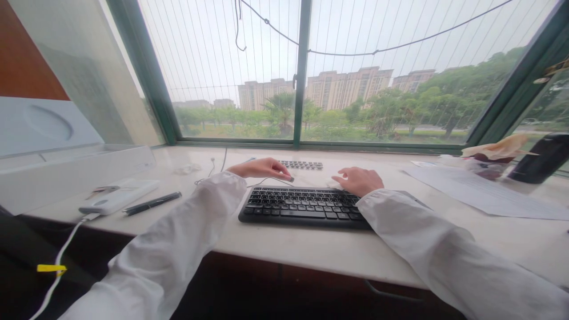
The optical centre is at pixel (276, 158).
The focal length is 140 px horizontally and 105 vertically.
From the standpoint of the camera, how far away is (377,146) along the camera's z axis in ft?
2.744

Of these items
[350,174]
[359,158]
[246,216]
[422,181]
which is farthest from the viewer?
[359,158]

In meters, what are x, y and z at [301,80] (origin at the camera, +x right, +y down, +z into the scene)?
(0.121, -0.511, 0.676)

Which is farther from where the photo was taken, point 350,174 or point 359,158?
point 359,158

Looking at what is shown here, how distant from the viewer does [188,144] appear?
109.4 centimetres

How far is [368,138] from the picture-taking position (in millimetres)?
6330

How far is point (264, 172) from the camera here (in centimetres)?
31.4

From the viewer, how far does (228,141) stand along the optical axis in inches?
44.33

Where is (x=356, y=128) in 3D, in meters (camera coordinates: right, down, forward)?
(2.671, -1.358, 4.635)

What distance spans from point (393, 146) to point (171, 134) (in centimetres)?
151.4

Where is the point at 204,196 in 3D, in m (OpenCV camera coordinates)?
(-0.129, 0.088, 0.244)

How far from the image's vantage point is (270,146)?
39.23 inches

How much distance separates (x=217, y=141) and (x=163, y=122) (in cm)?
38.9

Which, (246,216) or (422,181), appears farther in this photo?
(422,181)

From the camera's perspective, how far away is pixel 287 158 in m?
0.691

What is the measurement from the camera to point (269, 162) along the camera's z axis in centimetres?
33.8

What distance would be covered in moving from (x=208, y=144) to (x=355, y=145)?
1.048 m

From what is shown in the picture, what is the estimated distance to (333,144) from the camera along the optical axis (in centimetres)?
86.0

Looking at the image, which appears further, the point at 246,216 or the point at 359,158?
the point at 359,158

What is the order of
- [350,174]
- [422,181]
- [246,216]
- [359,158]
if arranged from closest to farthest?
[246,216] → [350,174] → [422,181] → [359,158]

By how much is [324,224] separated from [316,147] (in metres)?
0.668

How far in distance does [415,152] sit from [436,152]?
8.9 centimetres

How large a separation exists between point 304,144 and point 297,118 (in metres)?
0.213
